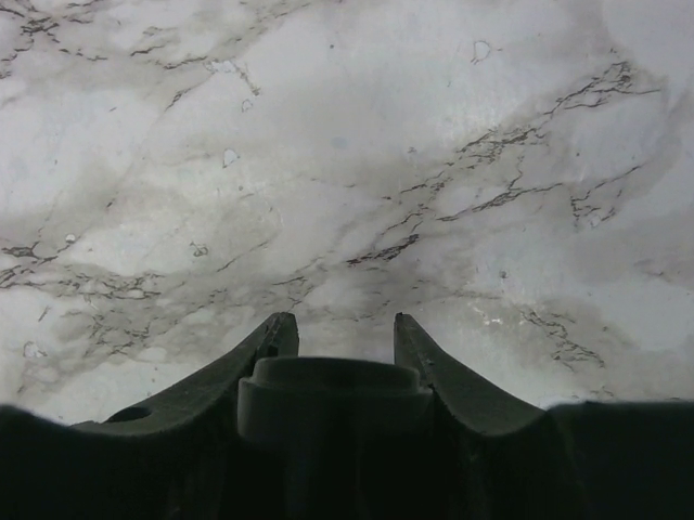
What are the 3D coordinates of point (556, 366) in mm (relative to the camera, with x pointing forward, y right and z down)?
(195, 88, 45)

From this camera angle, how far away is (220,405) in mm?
79

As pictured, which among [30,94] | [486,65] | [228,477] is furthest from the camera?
[30,94]

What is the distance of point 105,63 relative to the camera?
18.4 cm

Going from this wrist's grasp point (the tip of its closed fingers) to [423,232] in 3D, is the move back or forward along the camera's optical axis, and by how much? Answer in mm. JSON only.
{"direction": "forward", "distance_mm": 38}

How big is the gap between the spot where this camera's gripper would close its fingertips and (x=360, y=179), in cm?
6.3

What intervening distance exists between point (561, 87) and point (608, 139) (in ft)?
0.087

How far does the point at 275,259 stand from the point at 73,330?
10.1 centimetres

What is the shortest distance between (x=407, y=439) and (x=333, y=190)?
4.77 inches

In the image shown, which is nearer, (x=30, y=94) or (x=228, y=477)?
(x=228, y=477)

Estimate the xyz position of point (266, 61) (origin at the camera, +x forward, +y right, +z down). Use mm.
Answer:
(177, -30, -75)

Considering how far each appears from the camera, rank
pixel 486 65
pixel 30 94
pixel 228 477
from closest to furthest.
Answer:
pixel 228 477 → pixel 486 65 → pixel 30 94

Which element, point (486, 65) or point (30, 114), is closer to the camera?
point (486, 65)

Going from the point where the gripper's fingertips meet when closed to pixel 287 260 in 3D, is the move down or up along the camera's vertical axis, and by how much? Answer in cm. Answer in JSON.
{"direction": "up", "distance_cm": 1.9}

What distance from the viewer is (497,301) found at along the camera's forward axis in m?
0.191

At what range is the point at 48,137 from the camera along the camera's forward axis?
0.635ft

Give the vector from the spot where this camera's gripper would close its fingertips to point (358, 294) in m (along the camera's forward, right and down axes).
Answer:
(0.047, 0.006, -0.006)

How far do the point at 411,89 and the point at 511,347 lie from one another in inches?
4.39

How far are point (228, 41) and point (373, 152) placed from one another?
0.223 ft

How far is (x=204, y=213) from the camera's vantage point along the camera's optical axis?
19.4cm

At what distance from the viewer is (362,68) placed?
0.174 metres

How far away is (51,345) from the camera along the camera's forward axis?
0.713 ft

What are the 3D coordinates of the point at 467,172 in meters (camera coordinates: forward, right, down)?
(0.180, 0.046, -0.033)

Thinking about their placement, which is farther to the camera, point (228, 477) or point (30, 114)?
point (30, 114)

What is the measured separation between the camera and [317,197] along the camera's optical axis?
188 millimetres

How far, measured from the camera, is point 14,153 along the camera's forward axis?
0.197 m

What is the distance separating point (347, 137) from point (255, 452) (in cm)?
12.8
